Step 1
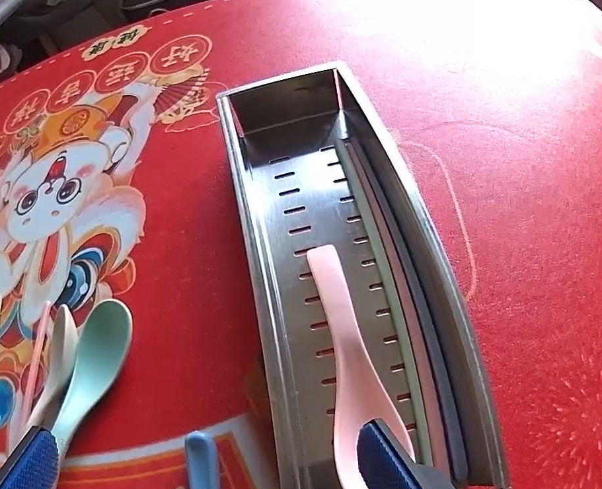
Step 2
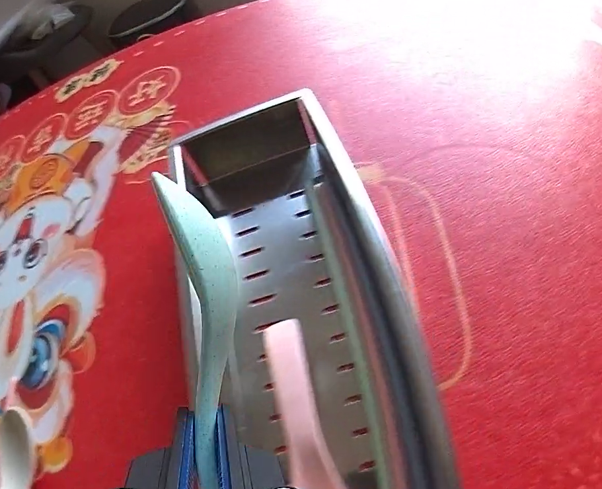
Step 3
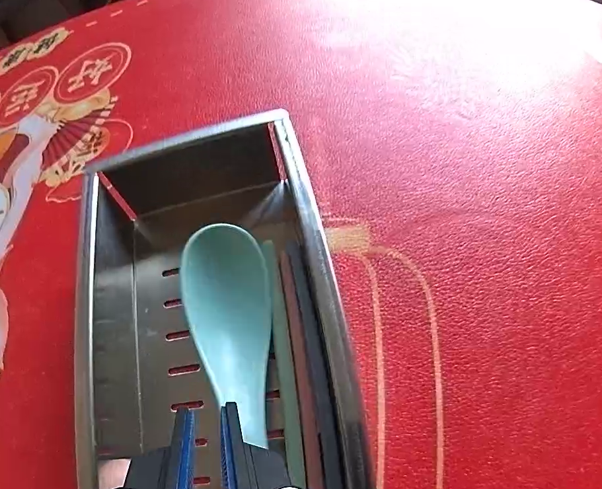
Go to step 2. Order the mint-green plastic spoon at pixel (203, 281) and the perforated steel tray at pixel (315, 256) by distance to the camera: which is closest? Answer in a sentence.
For the mint-green plastic spoon at pixel (203, 281) versus the perforated steel tray at pixel (315, 256), closer to the camera is the mint-green plastic spoon.
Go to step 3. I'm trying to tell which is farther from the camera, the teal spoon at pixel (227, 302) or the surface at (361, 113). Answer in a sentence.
Out of the teal spoon at pixel (227, 302) and the surface at (361, 113), the one further from the camera is the surface at (361, 113).
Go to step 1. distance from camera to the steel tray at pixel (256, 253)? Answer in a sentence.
The steel tray at pixel (256, 253) sits 0.204 meters from the camera.
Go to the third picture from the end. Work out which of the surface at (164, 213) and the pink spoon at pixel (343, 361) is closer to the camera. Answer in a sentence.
Depth-wise, of the surface at (164, 213) and the pink spoon at pixel (343, 361), the nearer is the pink spoon at pixel (343, 361).
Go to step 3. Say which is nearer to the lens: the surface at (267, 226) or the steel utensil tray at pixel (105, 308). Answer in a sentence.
Comparing how far the surface at (267, 226) and the steel utensil tray at pixel (105, 308) are from the camera, the nearer is the steel utensil tray at pixel (105, 308).
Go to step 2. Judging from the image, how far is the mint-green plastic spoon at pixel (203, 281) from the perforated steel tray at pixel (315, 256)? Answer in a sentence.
distance from the mint-green plastic spoon at pixel (203, 281) to the perforated steel tray at pixel (315, 256) is roughly 0.122 meters
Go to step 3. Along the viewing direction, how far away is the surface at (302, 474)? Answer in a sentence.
The surface at (302, 474) has a depth from the camera of 0.136 meters.
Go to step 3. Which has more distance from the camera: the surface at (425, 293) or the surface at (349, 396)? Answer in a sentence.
Between the surface at (349, 396) and the surface at (425, 293), the more distant from the lens is the surface at (425, 293).
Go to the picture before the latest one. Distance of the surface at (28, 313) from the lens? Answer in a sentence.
The estimated depth of the surface at (28, 313) from the camera is 0.254 meters.
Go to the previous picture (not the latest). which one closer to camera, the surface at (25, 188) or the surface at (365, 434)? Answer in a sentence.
Of the two, the surface at (25, 188) and the surface at (365, 434), the one nearest the camera is the surface at (365, 434).
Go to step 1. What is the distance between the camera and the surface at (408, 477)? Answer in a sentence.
The distance between the lens and the surface at (408, 477) is 0.087 meters.
